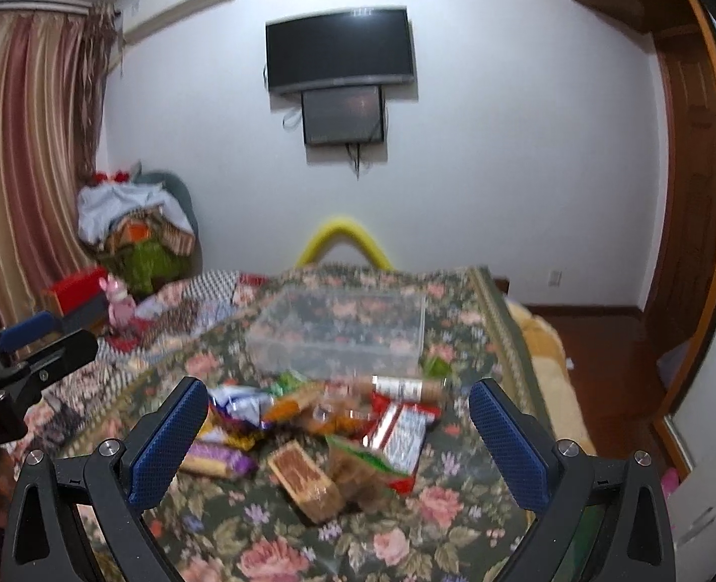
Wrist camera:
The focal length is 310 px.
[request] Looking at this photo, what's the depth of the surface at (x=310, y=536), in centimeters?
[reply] The camera is 21.7 cm from the surface at (x=310, y=536).
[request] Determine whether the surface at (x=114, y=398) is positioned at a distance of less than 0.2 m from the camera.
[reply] no
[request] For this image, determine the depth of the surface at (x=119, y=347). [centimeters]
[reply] The depth is 81.0 cm.
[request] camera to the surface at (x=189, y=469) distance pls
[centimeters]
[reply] About 28.2 cm from the camera.
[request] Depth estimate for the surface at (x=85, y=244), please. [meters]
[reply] That's 1.267 m.
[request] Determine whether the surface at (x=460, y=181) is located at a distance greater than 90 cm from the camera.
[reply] yes
